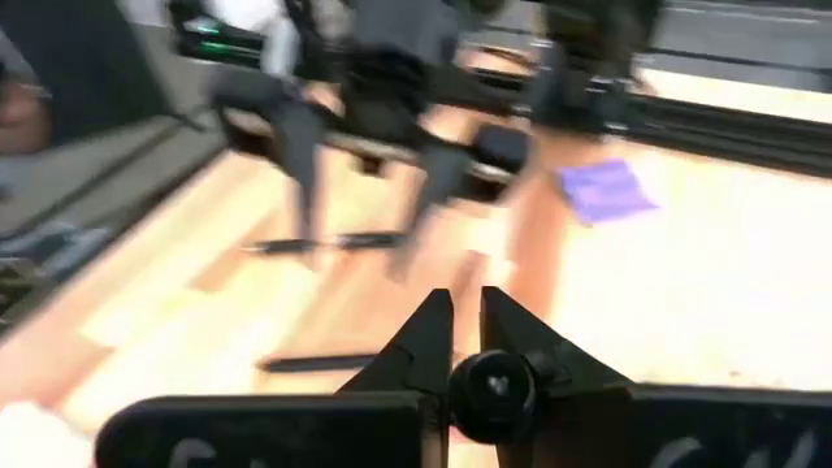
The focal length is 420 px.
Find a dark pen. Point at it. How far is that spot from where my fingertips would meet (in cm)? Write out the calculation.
Where the fingertips would meet: at (465, 307), depth: about 10.9 cm
Dark pen: at (484, 388), depth: about 6.5 cm
Ahead = object depth - fingertip depth = 6.5 - 10.9 = -4.4 cm
Right of the fingertips: about -0.1 cm
Down from the fingertips: about 0.5 cm
Straight-line distance = sqrt(ahead^2 + right^2 + down^2) = sqrt((-4.4)^2 + (-0.1)^2 + 0.5^2) = 4.4 cm
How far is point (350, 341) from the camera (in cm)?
32.4
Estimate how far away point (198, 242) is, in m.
0.40
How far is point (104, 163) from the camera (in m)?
1.85
